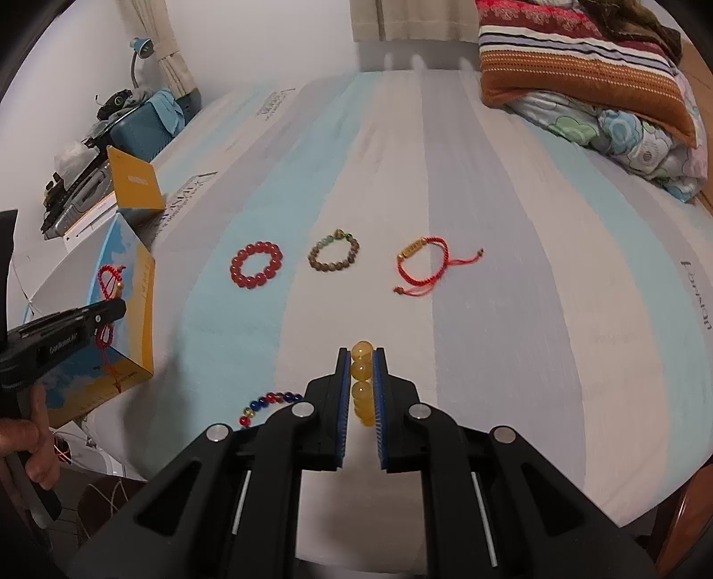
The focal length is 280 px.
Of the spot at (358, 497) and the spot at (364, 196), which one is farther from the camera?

the spot at (364, 196)

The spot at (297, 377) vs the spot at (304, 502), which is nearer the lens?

the spot at (304, 502)

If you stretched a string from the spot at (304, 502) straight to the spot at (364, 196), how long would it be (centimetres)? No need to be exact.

38 cm

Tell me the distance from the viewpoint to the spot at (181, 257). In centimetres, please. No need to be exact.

37 cm

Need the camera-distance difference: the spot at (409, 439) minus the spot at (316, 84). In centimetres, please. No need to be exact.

-76 cm

